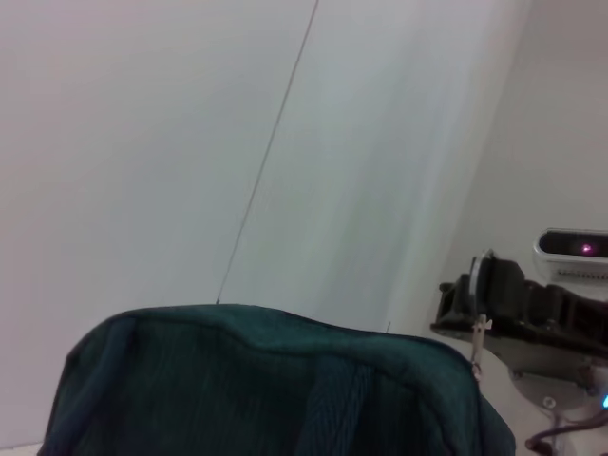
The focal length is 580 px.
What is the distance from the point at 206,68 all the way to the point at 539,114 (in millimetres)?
1098

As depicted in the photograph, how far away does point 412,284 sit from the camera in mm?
1269

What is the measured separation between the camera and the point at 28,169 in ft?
1.364

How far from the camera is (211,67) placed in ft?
1.779

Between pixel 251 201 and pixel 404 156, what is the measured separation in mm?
439

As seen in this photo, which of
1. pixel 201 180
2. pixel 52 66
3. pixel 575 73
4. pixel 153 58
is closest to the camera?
pixel 52 66

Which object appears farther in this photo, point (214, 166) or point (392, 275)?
point (392, 275)

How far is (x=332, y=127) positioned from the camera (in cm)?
77.2

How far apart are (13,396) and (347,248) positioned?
0.564 m

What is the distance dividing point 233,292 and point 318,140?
226 millimetres

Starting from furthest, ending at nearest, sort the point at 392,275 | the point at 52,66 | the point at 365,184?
the point at 392,275, the point at 365,184, the point at 52,66

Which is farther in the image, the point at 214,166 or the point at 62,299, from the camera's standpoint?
the point at 214,166

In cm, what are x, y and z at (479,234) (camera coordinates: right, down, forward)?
(43.9, 0.9, 140.8)

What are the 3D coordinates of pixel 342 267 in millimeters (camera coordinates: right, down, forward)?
(72, 60, 931)

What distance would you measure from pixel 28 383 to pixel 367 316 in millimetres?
711

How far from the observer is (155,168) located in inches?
20.39

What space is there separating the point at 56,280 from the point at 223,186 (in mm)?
203

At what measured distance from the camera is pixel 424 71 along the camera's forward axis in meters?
0.976

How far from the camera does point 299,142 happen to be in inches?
27.94

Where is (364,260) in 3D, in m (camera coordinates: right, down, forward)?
(0.115, 0.053, 0.999)

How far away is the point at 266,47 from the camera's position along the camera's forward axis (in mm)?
603

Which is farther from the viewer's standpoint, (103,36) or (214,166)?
(214,166)

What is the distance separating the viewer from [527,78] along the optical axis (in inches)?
56.06
